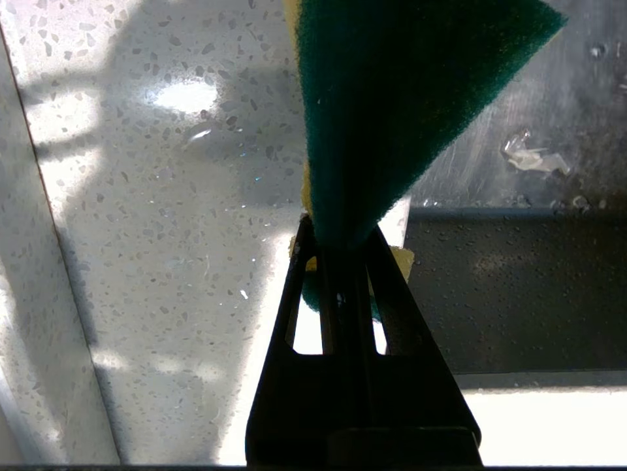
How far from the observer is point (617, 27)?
1.266ft

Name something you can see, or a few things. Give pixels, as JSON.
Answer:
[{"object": "sponge", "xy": [390, 98]}]

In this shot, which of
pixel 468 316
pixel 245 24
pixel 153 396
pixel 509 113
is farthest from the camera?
pixel 509 113

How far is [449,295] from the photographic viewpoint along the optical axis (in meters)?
0.334

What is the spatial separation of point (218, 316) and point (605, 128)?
41.5 centimetres

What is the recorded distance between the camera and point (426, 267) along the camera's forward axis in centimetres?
36.5

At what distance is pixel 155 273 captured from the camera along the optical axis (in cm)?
19.7

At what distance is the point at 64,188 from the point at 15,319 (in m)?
0.056

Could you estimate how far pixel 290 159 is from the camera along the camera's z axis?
17.7 cm

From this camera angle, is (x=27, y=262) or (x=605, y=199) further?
(x=605, y=199)

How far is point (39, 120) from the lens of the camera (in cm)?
16.2

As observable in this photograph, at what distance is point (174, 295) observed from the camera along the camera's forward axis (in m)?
0.204

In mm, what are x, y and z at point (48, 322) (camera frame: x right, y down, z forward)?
(-113, 37, 176)

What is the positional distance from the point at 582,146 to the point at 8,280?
0.474m

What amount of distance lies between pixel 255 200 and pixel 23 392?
4.91 inches

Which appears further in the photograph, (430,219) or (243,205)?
(430,219)

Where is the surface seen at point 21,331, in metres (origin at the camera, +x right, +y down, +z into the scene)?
(-0.112, 0.037, 0.158)

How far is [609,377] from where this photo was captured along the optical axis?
0.267 meters
